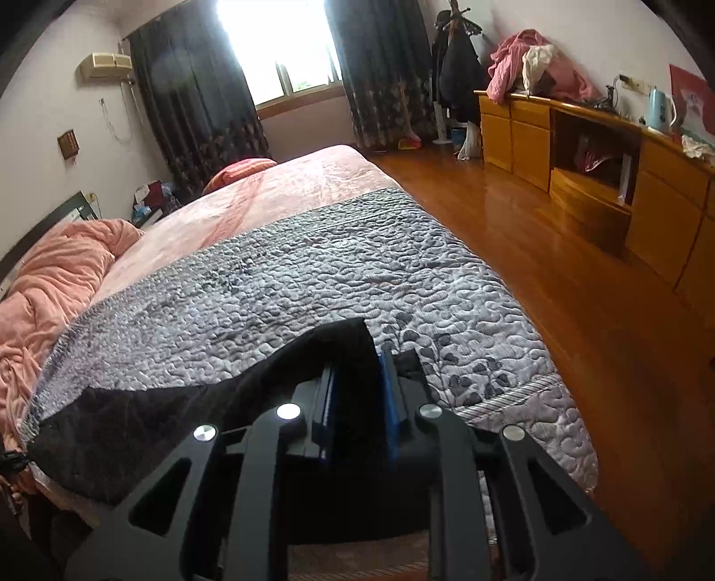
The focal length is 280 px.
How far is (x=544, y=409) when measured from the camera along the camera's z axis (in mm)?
240

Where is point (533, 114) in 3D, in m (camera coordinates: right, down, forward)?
(1.087, -1.111, 1.175)

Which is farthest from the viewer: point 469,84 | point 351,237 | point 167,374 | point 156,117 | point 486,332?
point 156,117

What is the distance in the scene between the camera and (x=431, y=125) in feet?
9.508

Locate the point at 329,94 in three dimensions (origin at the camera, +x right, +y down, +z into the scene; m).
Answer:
(-0.336, -2.305, 2.580)

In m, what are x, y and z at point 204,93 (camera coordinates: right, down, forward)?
(-1.735, -2.254, 2.118)

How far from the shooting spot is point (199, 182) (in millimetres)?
2760

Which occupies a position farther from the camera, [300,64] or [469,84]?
[300,64]

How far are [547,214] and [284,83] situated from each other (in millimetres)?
3009

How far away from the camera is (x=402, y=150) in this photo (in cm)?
290.5

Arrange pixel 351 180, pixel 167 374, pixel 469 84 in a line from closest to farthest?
1. pixel 167 374
2. pixel 351 180
3. pixel 469 84

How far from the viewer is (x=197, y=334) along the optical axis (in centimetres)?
46.1

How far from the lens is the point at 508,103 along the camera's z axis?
4.405ft

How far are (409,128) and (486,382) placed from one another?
339.5 centimetres

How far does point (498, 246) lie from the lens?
1217mm

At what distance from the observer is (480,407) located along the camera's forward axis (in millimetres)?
267

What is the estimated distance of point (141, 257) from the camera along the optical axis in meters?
0.963

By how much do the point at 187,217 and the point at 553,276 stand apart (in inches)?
69.43

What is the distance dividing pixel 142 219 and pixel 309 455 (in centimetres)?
260.8

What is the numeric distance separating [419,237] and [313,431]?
1.628 feet

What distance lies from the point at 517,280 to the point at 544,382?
2.946 feet

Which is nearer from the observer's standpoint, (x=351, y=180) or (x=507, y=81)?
(x=351, y=180)

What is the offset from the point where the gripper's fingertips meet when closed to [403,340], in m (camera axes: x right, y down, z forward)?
(0.059, 0.027, 0.229)

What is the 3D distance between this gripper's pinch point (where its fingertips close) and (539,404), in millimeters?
255

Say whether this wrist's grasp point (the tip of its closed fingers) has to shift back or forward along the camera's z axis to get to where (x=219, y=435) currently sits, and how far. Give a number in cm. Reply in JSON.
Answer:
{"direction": "back", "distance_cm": 6.3}

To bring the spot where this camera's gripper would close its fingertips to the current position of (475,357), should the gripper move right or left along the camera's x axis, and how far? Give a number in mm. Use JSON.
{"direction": "right", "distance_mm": 145}

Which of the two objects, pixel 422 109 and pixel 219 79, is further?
pixel 422 109
